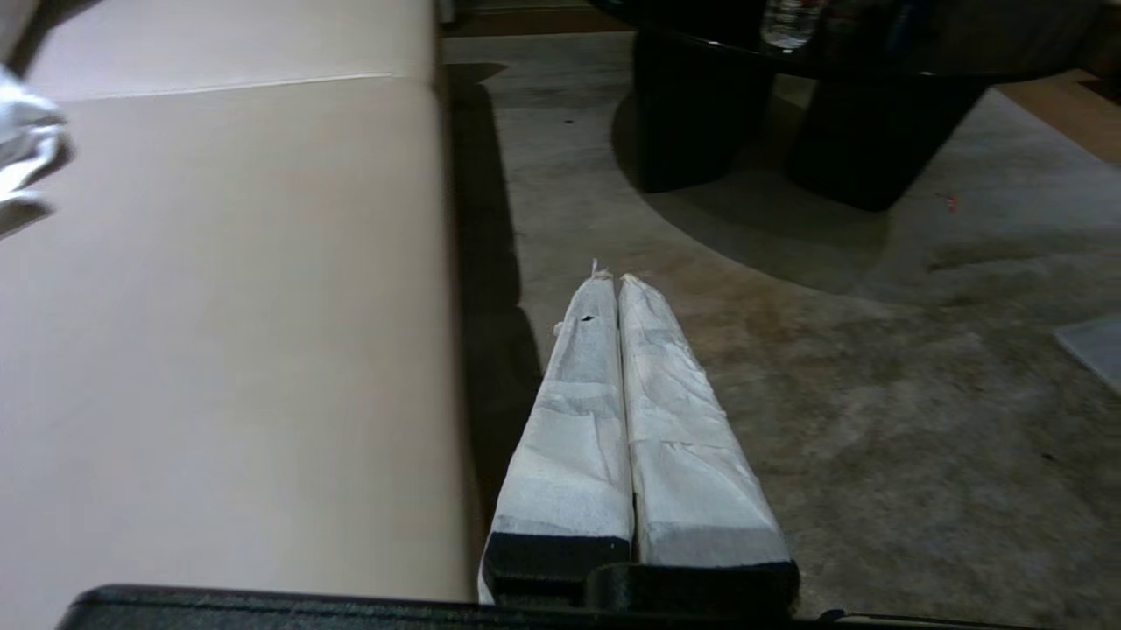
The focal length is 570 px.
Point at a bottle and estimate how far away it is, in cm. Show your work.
Position in the image: (784, 24)
Endpoints: (762, 24), (816, 24)
Size in the image = 816 − 762 = 54 px
Physical size ≈ 7.0 cm
Depth = focal length × physical size ÷ size in the image = 570 × 7.0 ÷ 54 = 73.9 cm
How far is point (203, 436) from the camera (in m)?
0.335
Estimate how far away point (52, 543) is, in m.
0.290
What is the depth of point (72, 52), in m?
0.727
